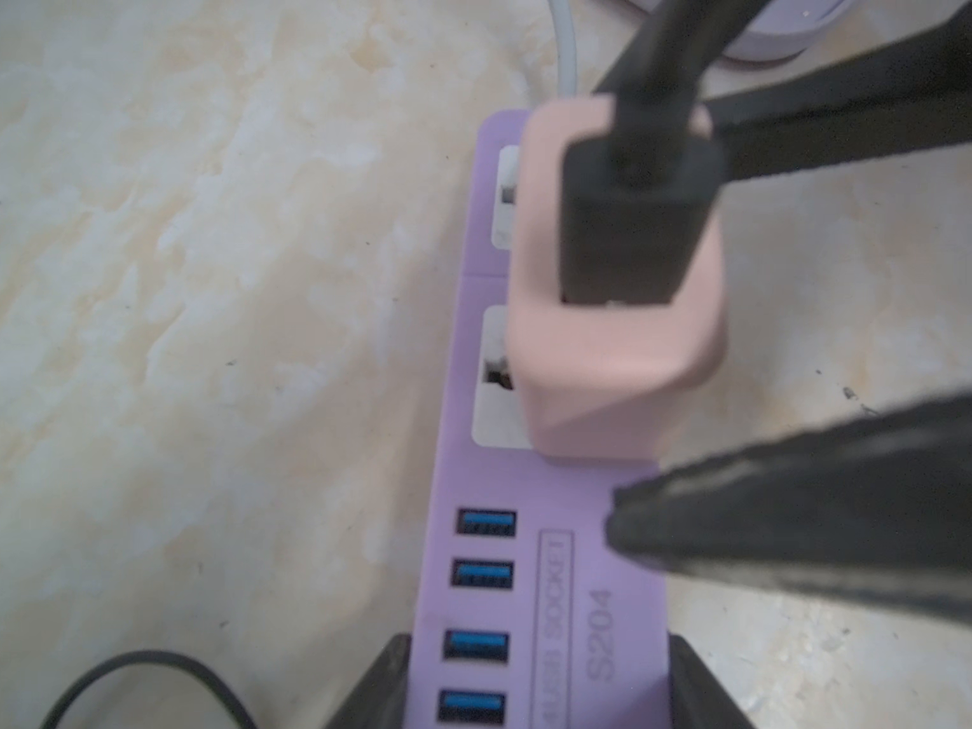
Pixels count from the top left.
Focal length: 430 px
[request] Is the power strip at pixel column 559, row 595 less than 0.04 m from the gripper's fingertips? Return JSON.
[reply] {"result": true}
